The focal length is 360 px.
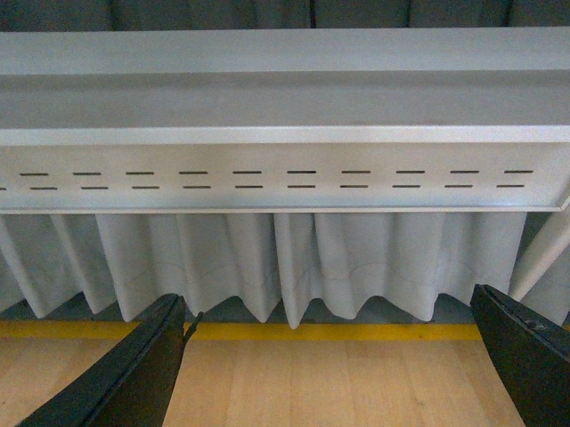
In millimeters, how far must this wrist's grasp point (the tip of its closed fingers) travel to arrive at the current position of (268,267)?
644

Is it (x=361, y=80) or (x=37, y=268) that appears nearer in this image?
(x=361, y=80)

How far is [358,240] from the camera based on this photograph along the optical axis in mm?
741

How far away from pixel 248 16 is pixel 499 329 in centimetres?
56.0

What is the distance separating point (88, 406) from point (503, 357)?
0.299 feet

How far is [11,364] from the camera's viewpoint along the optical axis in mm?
770

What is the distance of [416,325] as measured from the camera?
849mm

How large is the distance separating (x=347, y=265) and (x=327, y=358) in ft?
0.691

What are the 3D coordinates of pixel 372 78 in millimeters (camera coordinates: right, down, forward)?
(128, -204, 518)

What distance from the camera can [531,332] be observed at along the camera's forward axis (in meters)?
0.077

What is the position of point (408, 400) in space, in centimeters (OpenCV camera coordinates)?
(24.1, 36.0, 69.2)

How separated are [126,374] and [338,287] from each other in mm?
711

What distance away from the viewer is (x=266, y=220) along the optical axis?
2.294 ft

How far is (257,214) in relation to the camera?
2.192 ft

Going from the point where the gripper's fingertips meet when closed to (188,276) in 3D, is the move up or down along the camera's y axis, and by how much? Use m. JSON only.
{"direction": "down", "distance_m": 0.100}

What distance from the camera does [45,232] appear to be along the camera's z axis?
771 mm

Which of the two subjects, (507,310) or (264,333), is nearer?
(507,310)

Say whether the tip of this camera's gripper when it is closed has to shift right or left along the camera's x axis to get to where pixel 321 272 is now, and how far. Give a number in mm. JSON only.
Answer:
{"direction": "right", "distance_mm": 68}

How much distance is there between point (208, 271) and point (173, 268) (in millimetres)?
76

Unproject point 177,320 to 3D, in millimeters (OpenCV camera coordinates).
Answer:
(-28, 27, 93)

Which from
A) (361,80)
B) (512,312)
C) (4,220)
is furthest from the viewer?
(4,220)

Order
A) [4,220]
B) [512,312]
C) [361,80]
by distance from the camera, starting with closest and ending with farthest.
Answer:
[512,312] → [361,80] → [4,220]

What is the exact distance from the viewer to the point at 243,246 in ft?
2.342

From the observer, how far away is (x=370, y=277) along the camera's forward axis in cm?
75.4

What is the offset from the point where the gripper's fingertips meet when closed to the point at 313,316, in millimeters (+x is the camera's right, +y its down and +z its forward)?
(60, 215, 752)
